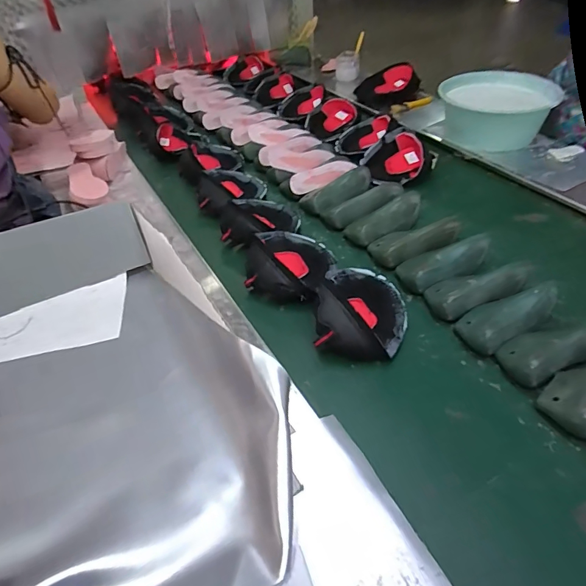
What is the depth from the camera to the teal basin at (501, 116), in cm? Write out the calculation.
Edge pixels: (437, 95), (564, 95)
Physical size parallel to the image plane ≈ 36.3 cm
Apparent size = 564 - 437 = 127 px
Focal length ≈ 430 px
Depth = focal length · physical size / apparent size = 430 · 36.3 / 127 = 122.9 cm
